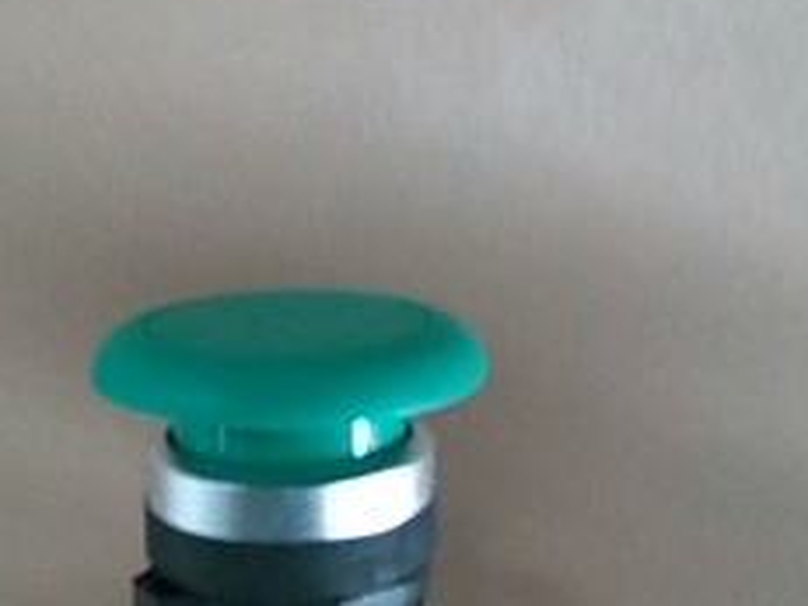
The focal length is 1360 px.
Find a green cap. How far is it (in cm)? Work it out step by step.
Position in the image: (271, 387)
Endpoints: (96, 387), (477, 387)
Span in the image = 477 − 96 = 381 px
True span ≈ 4.1 cm
Depth = focal length × true span / span in the image = 1360 × 4.1 / 381 = 14.6 cm
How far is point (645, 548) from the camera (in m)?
0.22
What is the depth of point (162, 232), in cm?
22.6
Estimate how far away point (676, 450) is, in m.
0.22
